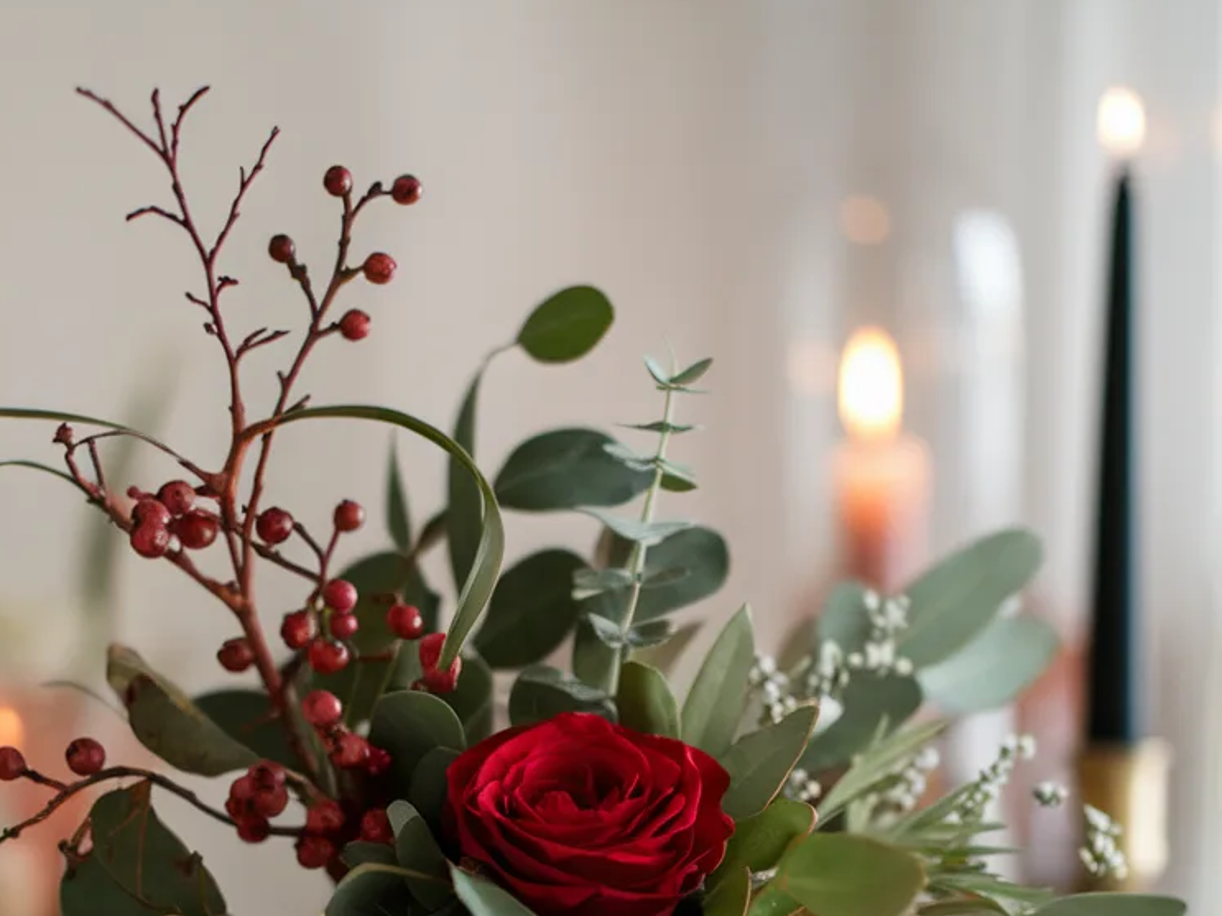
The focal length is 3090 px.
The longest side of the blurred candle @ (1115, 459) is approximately 248 mm.
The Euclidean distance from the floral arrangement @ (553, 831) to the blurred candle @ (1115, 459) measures 442 mm.
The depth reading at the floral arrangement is 815 mm.
